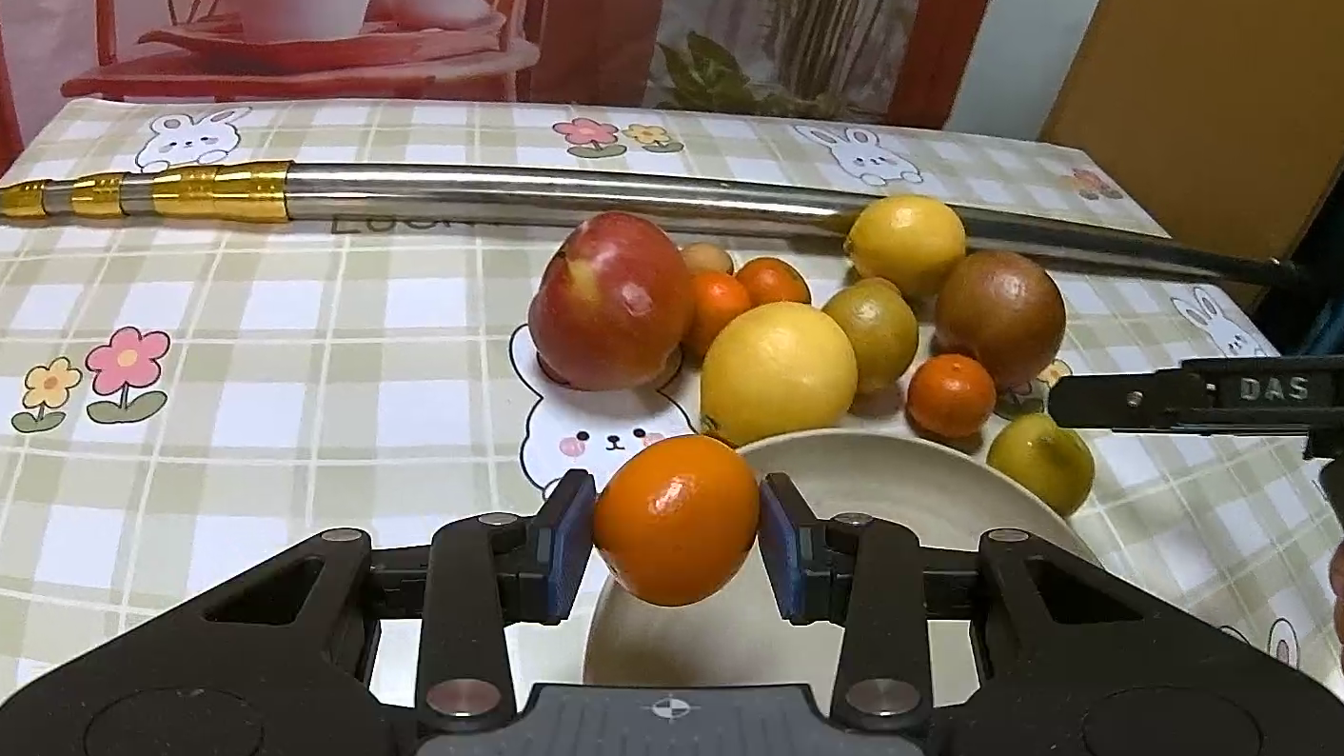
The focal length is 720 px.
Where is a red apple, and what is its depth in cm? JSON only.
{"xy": [608, 314], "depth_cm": 25.0}
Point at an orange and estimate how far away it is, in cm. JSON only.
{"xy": [677, 516], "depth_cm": 13.7}
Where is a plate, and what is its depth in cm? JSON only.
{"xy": [217, 39], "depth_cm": 49.3}
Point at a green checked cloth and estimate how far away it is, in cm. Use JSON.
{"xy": [148, 408], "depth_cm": 22.0}
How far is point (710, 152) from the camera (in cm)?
44.7
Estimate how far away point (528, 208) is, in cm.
33.8
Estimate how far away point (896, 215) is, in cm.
33.8
